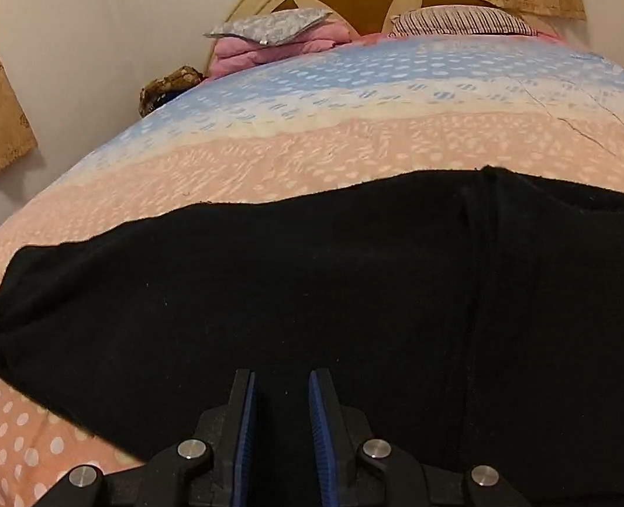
<question>How far back from the lens is the folded black fabric pants near x=334, y=304, in millimeters? Roughly is fine. Format: JSON</question>
<answer>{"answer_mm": 140}</answer>
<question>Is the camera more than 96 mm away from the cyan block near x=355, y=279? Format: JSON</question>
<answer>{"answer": null}</answer>
